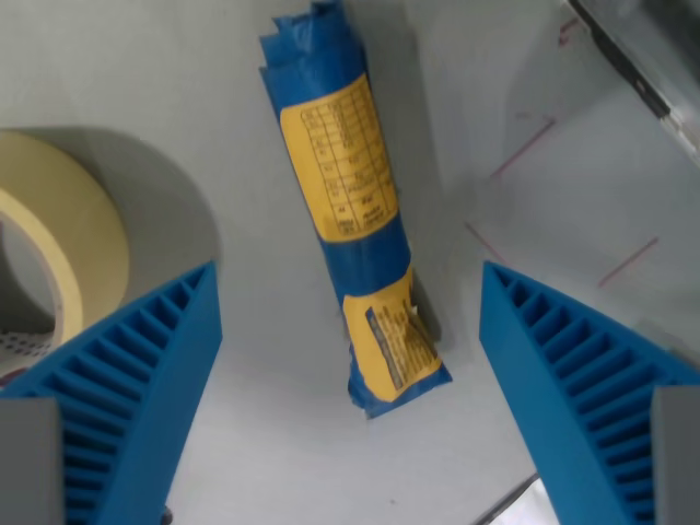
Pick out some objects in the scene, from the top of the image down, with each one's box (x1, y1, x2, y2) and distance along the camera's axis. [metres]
blue and yellow packet: [260, 1, 451, 418]; 0.204 m
masking tape roll: [0, 132, 129, 377]; 0.223 m

